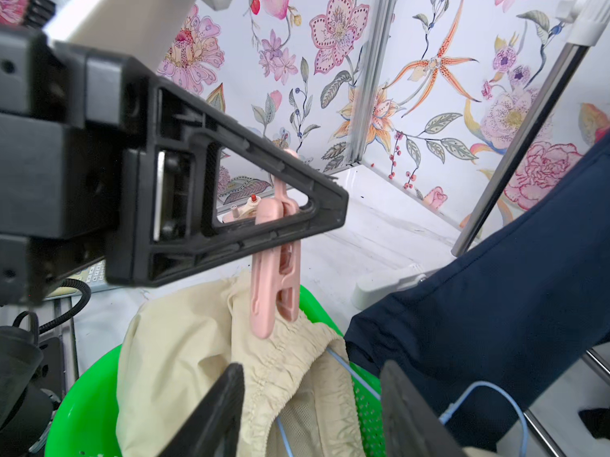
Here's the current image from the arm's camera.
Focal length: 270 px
- How much higher or lower than the tool line is the pink clothespin at (274, 269), as seen by the wrist camera? No need to be exact.
- 20 mm up
- You're trying to reach the pink clothespin at (274, 269). Move left or right?
(A) left
(B) right
- (A)
- Would the gripper still be short of the pink clothespin at (274, 269) after advancing 20 mm in the direction it points?
(A) Yes
(B) No
- (A)
